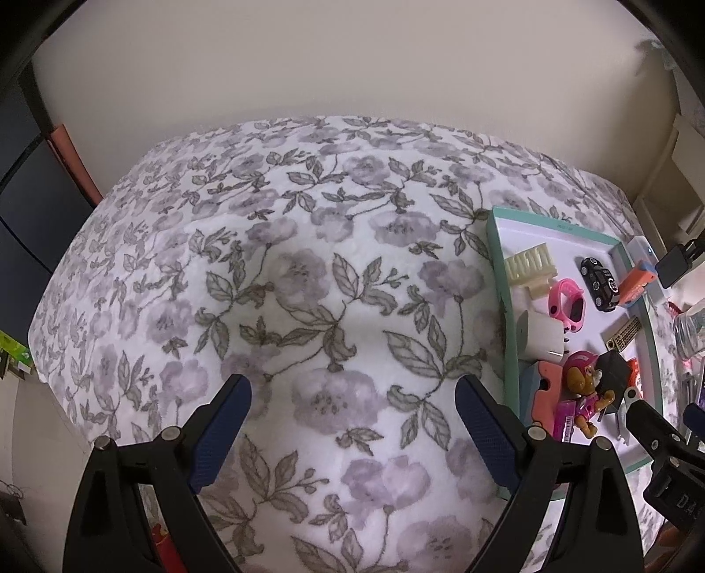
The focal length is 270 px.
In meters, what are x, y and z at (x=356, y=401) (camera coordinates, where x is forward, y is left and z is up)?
(0.209, -0.004, -0.080)

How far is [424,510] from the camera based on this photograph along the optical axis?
0.521 feet

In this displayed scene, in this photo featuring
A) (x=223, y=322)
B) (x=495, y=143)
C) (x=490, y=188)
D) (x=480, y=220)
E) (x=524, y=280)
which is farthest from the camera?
(x=495, y=143)

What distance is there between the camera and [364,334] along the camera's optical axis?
0.236 m

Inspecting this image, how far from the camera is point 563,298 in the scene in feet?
0.753

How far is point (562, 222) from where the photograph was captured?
0.815 feet

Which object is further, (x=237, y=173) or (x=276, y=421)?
(x=237, y=173)

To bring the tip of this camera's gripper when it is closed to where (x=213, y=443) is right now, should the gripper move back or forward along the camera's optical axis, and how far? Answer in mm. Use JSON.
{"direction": "back", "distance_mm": 58}

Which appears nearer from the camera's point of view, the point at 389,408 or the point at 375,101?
the point at 389,408

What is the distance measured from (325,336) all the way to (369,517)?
0.527 ft

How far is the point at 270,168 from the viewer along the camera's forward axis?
1.242 ft

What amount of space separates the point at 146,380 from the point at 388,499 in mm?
267

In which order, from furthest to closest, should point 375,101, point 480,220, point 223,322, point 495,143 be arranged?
point 375,101 > point 495,143 > point 480,220 > point 223,322

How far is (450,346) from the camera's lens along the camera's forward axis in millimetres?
224

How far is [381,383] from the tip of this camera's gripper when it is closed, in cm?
9.3

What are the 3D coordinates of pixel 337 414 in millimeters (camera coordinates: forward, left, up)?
(205, 11, -90)

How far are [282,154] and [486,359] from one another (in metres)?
0.422

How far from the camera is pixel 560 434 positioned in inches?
5.89

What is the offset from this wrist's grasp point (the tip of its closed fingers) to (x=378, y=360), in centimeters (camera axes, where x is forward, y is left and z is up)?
(9.3, -2.3, -1.4)

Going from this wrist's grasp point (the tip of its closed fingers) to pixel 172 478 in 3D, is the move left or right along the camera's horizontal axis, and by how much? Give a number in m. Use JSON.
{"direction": "left", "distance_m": 0.046}

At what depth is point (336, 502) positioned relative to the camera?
169mm

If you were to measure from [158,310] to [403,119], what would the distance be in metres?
0.520

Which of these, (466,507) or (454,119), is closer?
(466,507)

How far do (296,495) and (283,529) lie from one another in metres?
0.035

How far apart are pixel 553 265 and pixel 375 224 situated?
19.4 cm

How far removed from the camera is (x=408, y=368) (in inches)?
8.60

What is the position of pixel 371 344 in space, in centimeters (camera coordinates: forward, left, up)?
(23.1, -1.7, -3.6)
